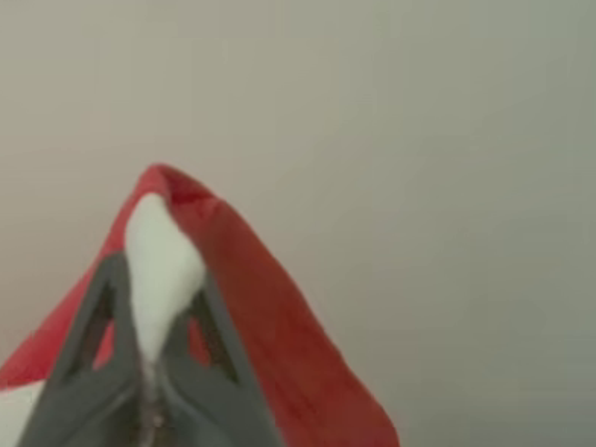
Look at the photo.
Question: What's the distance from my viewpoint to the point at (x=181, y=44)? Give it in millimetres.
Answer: Depth: 281mm.

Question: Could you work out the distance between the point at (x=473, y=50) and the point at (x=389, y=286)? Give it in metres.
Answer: They're about 0.108m apart.

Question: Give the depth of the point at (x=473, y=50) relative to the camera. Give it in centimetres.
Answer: Close to 29.0cm.

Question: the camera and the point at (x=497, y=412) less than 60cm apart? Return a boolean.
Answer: true

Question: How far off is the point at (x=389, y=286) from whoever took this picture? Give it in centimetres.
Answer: The camera is 34.0cm from the point at (x=389, y=286).

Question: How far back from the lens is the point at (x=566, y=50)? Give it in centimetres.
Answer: Around 29.2cm.

